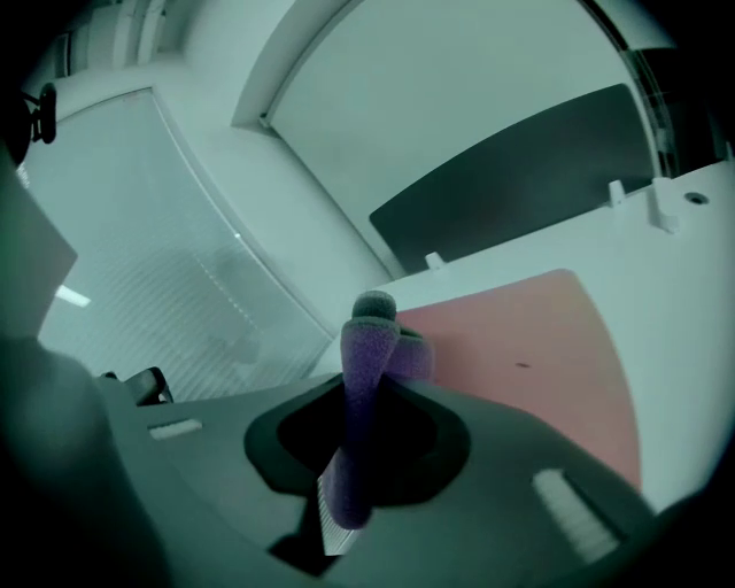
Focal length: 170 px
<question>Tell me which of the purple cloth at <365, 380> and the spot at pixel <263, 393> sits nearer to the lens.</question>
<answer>the spot at pixel <263, 393></answer>
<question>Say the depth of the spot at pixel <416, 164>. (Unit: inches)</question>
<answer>roughly 19.9 in</answer>
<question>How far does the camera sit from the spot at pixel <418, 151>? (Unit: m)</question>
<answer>roughly 0.472 m</answer>
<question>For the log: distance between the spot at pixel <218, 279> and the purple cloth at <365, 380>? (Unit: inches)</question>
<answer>roughly 22.8 in</answer>
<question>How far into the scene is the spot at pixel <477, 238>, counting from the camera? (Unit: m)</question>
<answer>roughly 0.407 m</answer>
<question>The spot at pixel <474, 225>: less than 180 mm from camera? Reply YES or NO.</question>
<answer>NO</answer>
